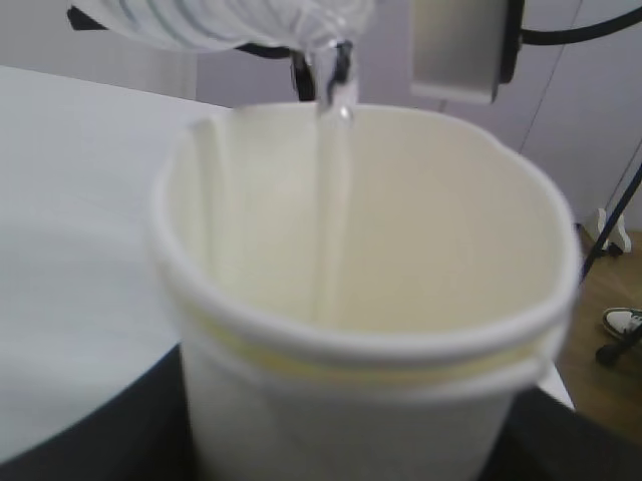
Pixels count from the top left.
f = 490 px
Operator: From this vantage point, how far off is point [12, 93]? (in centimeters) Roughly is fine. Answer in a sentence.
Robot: From the viewpoint of this photo, point [12, 93] is 44 centimeters away.
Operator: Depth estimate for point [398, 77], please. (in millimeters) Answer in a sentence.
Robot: Measured from the camera, point [398, 77] is 1633 millimeters away.
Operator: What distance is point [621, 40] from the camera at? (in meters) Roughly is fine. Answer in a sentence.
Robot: In this image, the depth of point [621, 40] is roughly 1.67 meters.
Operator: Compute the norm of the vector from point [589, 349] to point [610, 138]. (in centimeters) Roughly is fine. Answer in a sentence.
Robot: From point [589, 349] to point [610, 138] it is 86 centimeters.
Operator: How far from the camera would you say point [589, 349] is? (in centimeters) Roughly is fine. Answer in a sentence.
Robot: Along the camera's viewing axis, point [589, 349] is 142 centimeters out.
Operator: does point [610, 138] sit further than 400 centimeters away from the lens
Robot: No.
